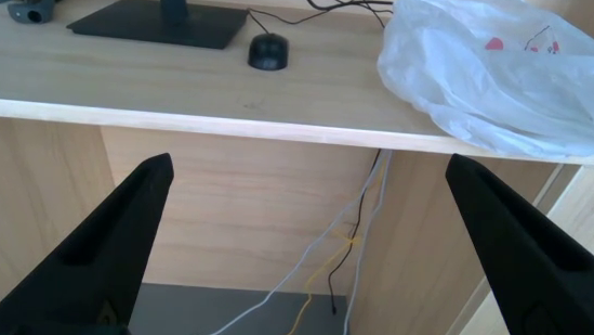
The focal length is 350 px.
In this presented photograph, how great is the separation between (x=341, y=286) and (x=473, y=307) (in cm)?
65.7

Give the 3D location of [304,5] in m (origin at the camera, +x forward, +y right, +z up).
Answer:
(0.701, 0.014, 0.312)

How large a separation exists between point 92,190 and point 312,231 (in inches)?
23.12

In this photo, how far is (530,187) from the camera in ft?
1.405

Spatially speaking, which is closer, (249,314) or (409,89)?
(409,89)

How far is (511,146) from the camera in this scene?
309 millimetres

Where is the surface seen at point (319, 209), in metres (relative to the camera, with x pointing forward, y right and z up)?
(0.993, 0.061, -0.119)

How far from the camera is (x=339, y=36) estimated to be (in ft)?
1.905

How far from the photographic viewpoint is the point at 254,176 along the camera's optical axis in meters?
0.938

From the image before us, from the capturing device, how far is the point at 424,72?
33.9 centimetres

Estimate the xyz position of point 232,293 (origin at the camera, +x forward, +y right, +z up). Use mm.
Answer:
(1161, -216, -417)

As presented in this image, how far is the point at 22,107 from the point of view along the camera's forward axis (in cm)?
34.8

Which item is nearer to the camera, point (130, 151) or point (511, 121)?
point (511, 121)

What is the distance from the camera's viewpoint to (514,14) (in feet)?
1.607

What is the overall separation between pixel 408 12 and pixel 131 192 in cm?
36.1

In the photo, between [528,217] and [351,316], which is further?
[351,316]

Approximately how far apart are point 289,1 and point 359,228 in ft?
1.991

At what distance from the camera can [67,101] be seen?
353mm

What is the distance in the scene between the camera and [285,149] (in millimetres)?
894

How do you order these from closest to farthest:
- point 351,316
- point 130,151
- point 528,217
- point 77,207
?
point 528,217
point 77,207
point 130,151
point 351,316

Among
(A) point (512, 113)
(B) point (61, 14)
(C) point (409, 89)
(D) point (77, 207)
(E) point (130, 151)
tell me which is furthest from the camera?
(E) point (130, 151)

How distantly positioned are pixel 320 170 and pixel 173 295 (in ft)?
2.159

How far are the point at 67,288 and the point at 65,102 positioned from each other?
1.141 feet
